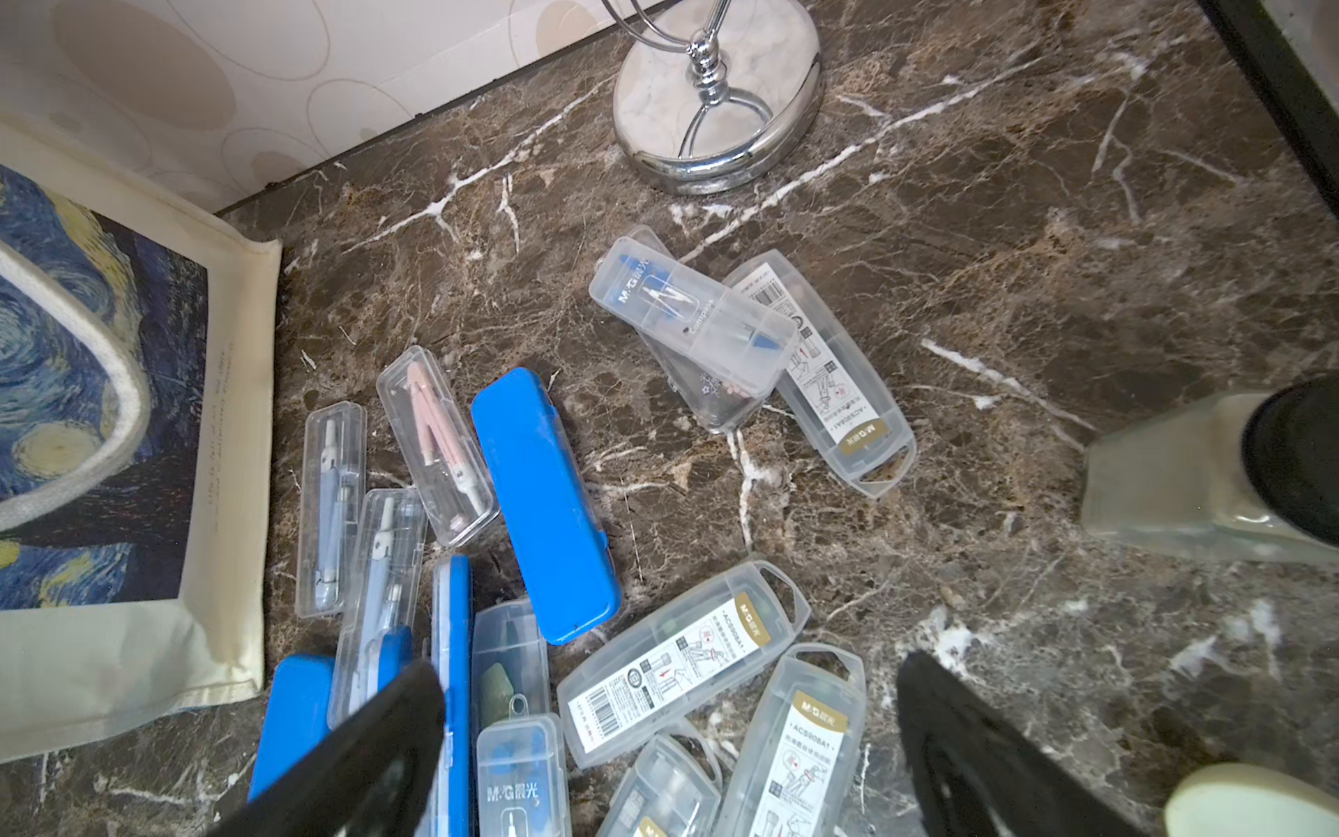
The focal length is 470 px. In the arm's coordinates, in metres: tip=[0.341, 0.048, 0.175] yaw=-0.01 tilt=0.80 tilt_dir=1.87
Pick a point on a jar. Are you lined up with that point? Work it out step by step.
Jar: at (1215, 480)
Where the gripper would land, going straight down: (756, 615)
Offset right in the image ≈ 0.146 m
Offset up in the image ≈ 0.046 m
Image right, in the arm's axes = (cos(yaw), sin(yaw)) = (cos(-0.01), sin(-0.01)) = (1.000, -0.010)
Image up, in the arm's axes = (-sin(yaw), cos(yaw)) = (0.010, 1.000)
Move = offset right · image right + offset up · image up = 0.146 · (1.000, -0.010) + 0.046 · (0.010, 1.000) = (0.146, 0.045) m
Goal = tip + move = (0.341, 0.048) + (0.146, 0.045) = (0.487, 0.093) m
Length of the move = √(0.146² + 0.045²) = 0.153 m
Lined up (within 0.02 m)? 0.153 ≥ 0.02, so no
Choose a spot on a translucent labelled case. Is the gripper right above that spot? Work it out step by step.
Translucent labelled case: at (337, 425)
Where the gripper would land, going straight down: (756, 615)
Offset right in the image ≈ -0.306 m
Offset up in the image ≈ 0.112 m
Image right, in the arm's axes = (cos(yaw), sin(yaw)) = (cos(-0.01), sin(-0.01)) = (1.000, -0.010)
Image up, in the arm's axes = (-sin(yaw), cos(yaw)) = (0.010, 1.000)
Move = offset right · image right + offset up · image up = -0.306 · (1.000, -0.010) + 0.112 · (0.010, 1.000) = (-0.305, 0.115) m
Goal = tip + move = (0.341, 0.048) + (-0.305, 0.115) = (0.036, 0.163) m
Length of the move = √((-0.305)² + 0.115²) = 0.326 m
Lined up (within 0.02 m)? 0.326 ≥ 0.02, so no
